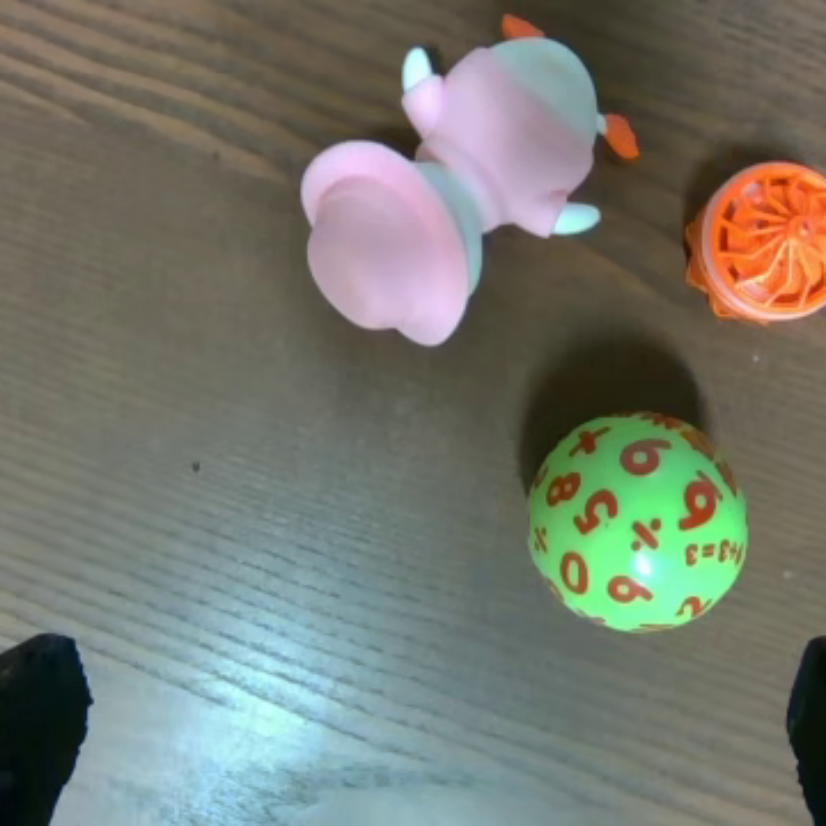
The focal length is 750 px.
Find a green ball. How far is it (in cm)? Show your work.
Pixel: (636, 503)
Endpoints: (639, 414), (639, 629)
Size in the image = 629 - 414 = 215 px
Physical size ~ 6.2 cm
Distance = focal length * physical size / size in the image = 750 * 6.2 / 215 = 21.6 cm
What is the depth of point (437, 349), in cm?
26.3
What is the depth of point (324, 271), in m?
0.222
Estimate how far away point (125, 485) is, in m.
0.258
